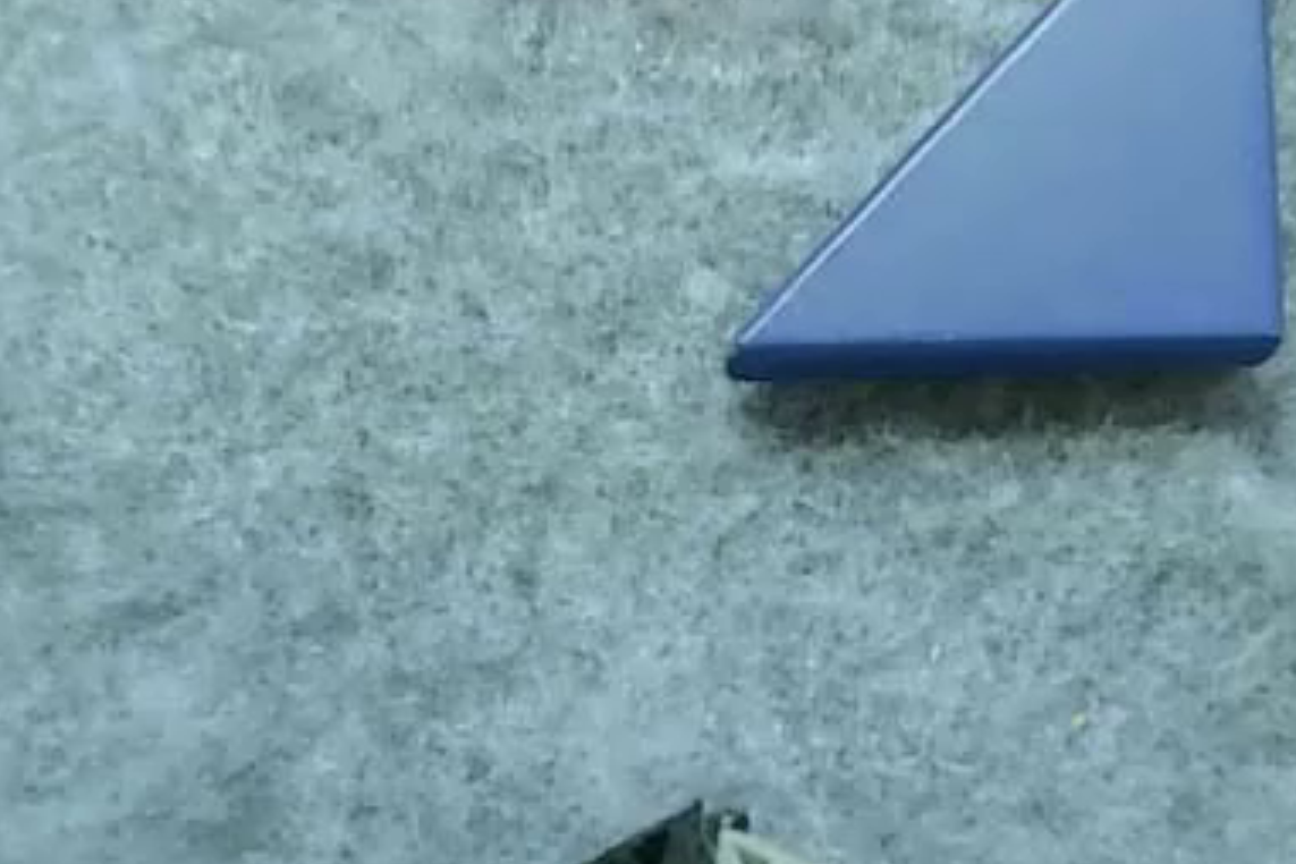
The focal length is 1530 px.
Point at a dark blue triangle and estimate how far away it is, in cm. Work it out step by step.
Pixel: (1073, 188)
Edge pixels: (981, 80), (1270, 354)
Span in the image = √((1270 − 981)² + (354 − 80)²) = 398 px
True span ≈ 3.4 cm
Distance from the camera = focal length × true span ÷ span in the image = 1530 × 3.4 ÷ 398 = 13.1 cm
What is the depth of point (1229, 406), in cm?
13.6
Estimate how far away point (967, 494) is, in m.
0.137
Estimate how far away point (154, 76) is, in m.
0.145
